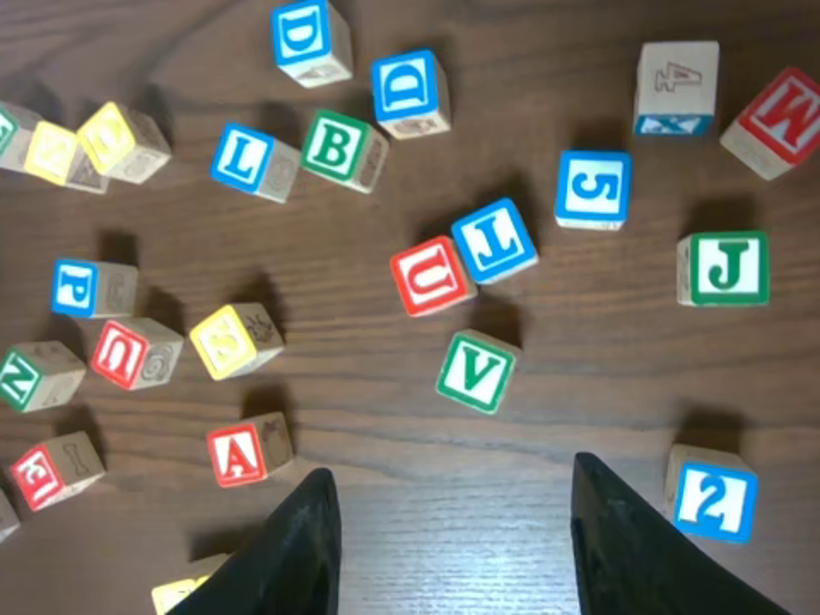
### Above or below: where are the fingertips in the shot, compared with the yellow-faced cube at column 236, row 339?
In the shot, the fingertips are below the yellow-faced cube at column 236, row 339.

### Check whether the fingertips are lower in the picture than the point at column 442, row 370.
Yes.

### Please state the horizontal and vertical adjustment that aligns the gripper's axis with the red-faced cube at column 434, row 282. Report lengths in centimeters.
The gripper should go 0.3cm left and 2.6cm down.

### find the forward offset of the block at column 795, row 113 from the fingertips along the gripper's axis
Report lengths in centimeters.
Still 16.1cm.

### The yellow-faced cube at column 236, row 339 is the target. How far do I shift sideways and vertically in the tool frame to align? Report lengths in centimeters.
The gripper should go 10.5cm left and 6.2cm down.

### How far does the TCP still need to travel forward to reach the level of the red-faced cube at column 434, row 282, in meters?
About 0.166m along the axis.

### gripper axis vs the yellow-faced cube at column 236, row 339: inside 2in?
no

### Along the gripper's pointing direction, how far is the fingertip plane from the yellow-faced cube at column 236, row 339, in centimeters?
I'd say 17.8cm.

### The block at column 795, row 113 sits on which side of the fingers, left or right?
Right, no doubt.

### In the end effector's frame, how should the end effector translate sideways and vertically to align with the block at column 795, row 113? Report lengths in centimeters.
You'd move 14.1cm right and 5.0cm up.

